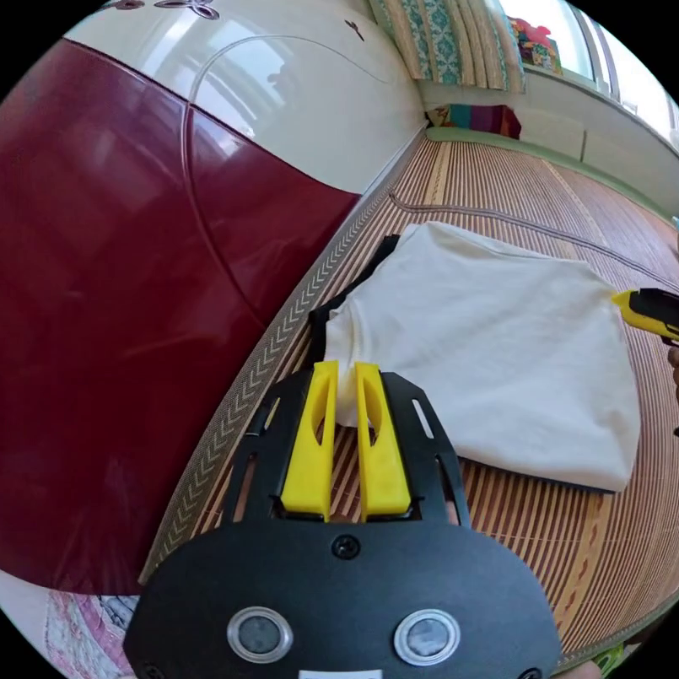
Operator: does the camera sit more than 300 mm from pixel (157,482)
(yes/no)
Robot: no
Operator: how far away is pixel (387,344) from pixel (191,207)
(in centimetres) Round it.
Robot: 22
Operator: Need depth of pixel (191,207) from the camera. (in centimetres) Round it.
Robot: 17
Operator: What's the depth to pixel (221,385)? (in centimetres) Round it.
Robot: 21
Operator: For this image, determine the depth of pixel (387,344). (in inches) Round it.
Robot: 9
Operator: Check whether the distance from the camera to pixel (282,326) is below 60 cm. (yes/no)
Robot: yes
